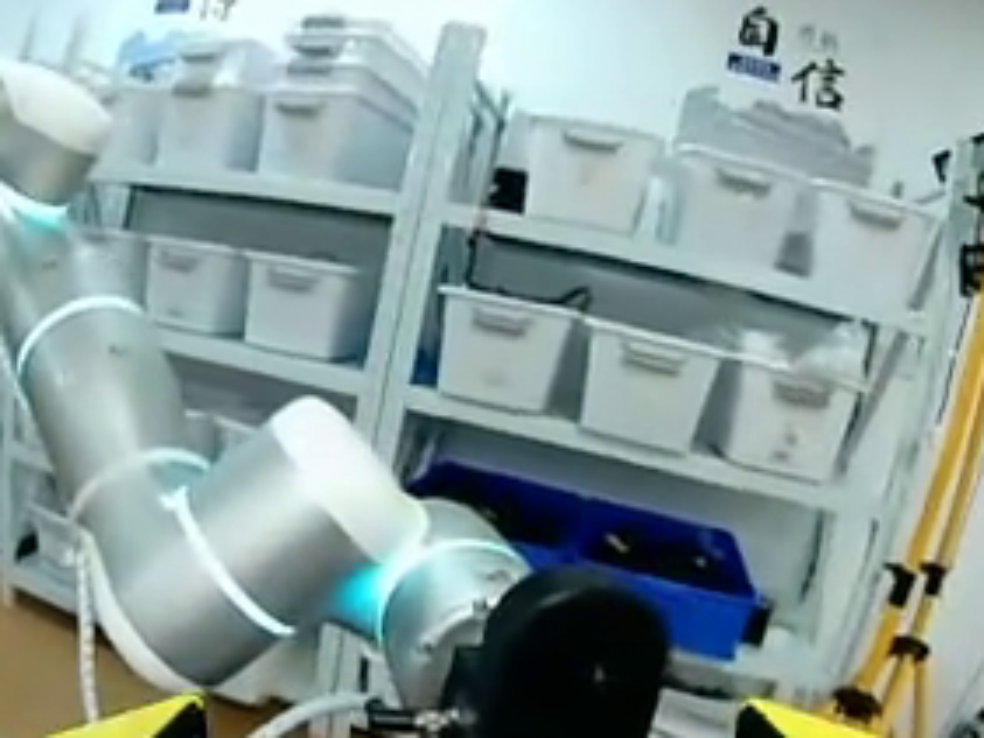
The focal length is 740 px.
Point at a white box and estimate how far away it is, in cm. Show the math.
Location: (309, 306)
Edges: (301, 356), (314, 259)
Span in the image = √((314 - 301)² + (356 - 259)²) = 98 px
True span ≈ 23.4 cm
Distance = focal length × true span / span in the image = 740 × 23.4 / 98 = 176.7 cm
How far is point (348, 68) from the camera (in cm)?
155.9
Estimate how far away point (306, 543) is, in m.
0.35
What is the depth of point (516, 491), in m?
2.09
